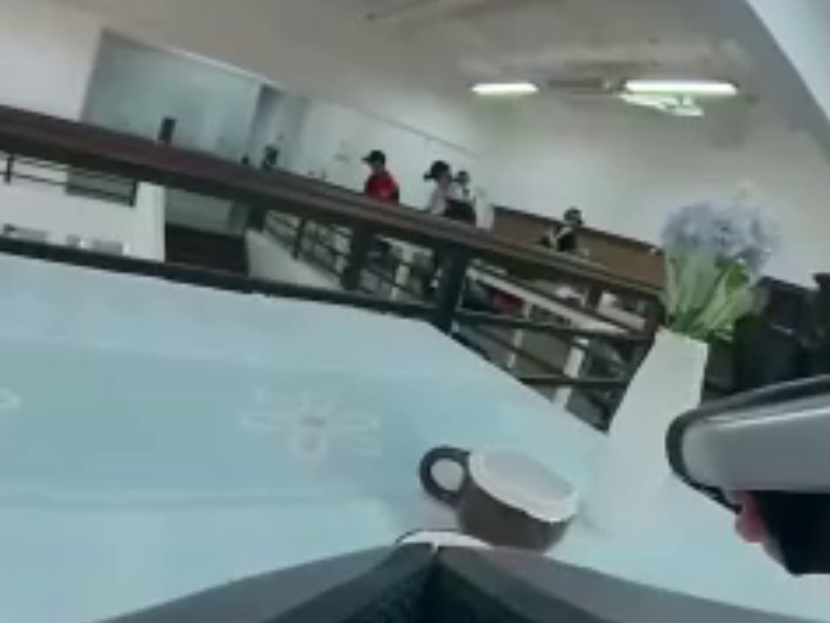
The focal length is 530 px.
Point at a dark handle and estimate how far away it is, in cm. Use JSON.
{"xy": [443, 456], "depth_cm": 45.0}
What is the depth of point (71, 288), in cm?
68.4
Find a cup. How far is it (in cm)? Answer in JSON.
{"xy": [502, 498], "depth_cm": 39.6}
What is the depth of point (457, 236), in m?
1.336
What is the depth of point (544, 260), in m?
1.540
